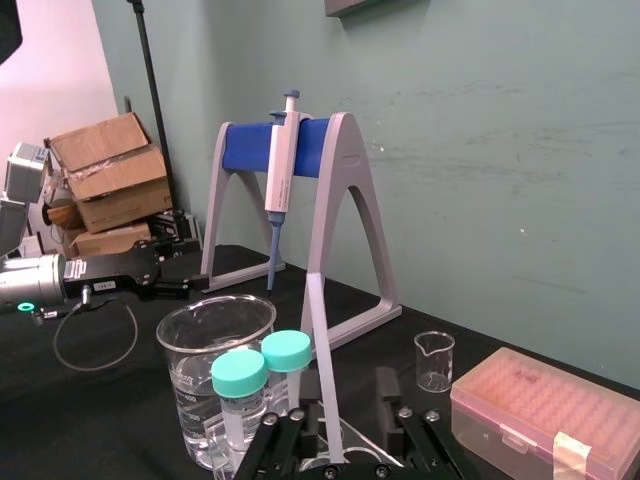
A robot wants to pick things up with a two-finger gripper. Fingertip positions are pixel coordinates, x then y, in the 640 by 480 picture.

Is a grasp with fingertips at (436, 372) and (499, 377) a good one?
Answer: No

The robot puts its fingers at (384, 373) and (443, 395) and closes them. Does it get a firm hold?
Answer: No

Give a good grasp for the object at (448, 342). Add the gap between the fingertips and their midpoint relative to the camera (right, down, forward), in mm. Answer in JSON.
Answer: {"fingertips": [[404, 364], [464, 370]], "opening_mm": 58, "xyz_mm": [111, 123, 398]}

